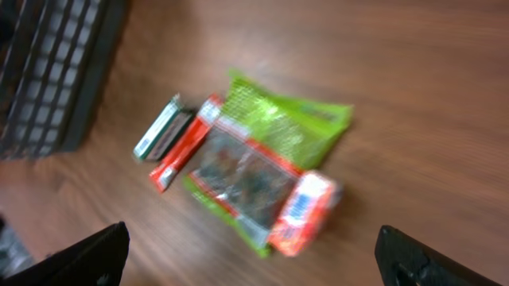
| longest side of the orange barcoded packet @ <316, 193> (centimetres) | 7.4 |
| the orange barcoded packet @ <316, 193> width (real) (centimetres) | 3.5 |
